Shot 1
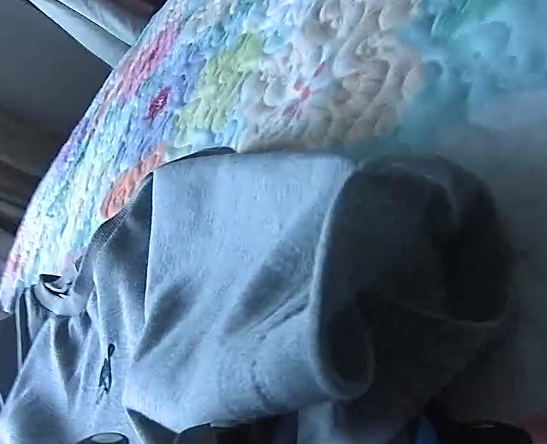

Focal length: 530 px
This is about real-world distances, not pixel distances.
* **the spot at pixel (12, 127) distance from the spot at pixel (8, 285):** 0.83 metres.
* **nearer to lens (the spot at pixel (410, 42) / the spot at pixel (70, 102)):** The spot at pixel (410, 42).
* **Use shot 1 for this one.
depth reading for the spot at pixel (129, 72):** 0.82 metres.
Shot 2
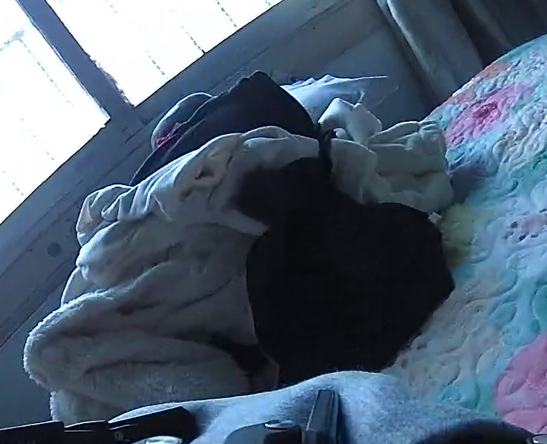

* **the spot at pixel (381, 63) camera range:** 1.28 metres.
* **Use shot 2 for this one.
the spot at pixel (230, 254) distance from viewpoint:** 0.56 metres.
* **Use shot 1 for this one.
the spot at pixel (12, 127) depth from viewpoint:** 1.64 metres.
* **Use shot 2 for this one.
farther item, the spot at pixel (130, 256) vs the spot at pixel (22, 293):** The spot at pixel (22, 293).
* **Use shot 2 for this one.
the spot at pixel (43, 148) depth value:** 1.14 metres.
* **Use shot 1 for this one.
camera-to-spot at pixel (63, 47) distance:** 1.52 metres.
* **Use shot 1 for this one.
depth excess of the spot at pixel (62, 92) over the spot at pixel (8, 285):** 0.62 metres.
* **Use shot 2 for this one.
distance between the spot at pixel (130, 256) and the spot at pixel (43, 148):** 0.71 metres.
